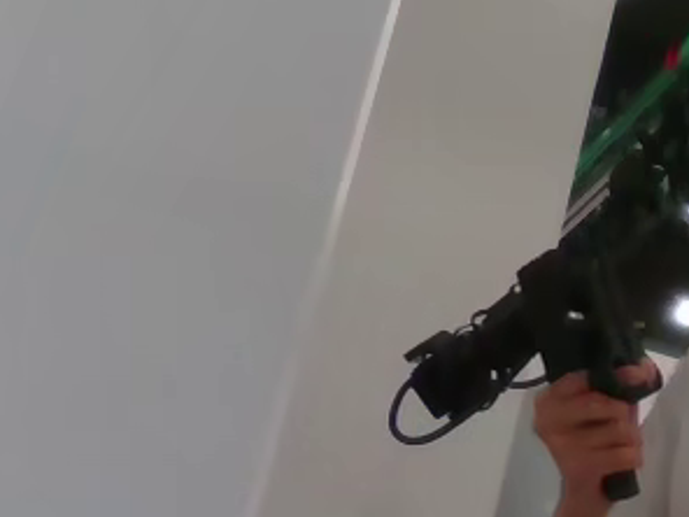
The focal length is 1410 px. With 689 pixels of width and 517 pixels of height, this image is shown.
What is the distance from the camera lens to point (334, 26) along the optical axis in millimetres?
851

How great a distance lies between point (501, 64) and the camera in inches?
75.84

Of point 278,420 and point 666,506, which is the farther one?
point 666,506

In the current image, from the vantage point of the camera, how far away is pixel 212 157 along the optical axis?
2.701 ft

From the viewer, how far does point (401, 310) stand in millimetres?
1832

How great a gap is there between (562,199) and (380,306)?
0.288 m

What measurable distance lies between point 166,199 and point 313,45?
0.129 m

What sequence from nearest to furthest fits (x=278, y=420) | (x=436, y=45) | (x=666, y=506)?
(x=278, y=420) → (x=666, y=506) → (x=436, y=45)

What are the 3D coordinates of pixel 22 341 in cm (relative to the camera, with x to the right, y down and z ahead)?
(-17.7, 4.5, 78.6)

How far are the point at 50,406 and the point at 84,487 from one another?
4.8 cm

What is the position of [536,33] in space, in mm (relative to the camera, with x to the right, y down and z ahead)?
(265, -310, 1943)

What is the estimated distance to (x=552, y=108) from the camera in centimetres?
191.9

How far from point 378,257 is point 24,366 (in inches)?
42.80

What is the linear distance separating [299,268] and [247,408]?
0.085m

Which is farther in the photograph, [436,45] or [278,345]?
[436,45]

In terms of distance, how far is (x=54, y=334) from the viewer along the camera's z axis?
2.587 ft

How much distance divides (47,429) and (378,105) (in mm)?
1176

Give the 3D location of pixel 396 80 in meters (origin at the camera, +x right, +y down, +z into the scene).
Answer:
(0.071, -0.241, 1.906)

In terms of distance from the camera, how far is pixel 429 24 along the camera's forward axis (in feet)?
6.332

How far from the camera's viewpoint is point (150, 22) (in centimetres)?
83.9

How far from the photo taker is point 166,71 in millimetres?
833

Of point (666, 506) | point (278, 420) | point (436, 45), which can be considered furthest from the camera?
point (436, 45)

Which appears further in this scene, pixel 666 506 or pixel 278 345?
pixel 666 506
